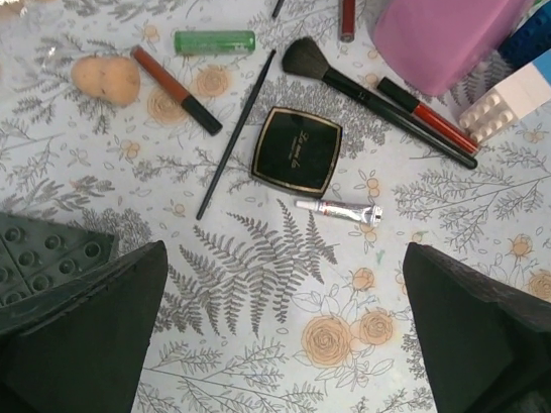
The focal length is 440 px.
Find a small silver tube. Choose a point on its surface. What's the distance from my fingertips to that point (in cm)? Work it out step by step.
Where the fingertips would meet: at (282, 254), depth ~ 14.9 cm
Small silver tube: at (365, 214), depth ~ 35.7 cm
Ahead = object depth - fingertip depth = 35.7 - 14.9 = 20.8 cm
Right of the fingertips ~ 6.6 cm
Down from the fingertips ~ -0.6 cm
Total distance = sqrt(ahead**2 + right**2 + down**2) = sqrt(20.8**2 + 6.6**2 + (-0.6)**2) = 21.8 cm
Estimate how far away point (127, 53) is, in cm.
38.1
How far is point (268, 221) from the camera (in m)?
0.359
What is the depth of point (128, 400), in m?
0.119
